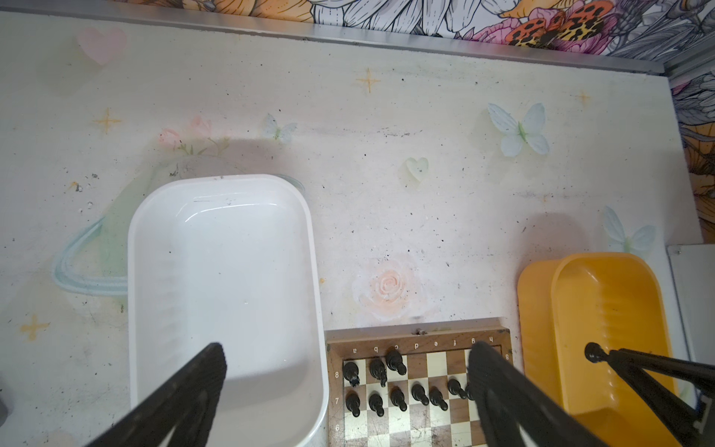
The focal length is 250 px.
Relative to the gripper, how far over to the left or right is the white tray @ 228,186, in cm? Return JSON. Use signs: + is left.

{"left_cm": 12.0}

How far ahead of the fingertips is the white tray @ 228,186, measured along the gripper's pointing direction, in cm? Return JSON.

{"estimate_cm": 18.4}

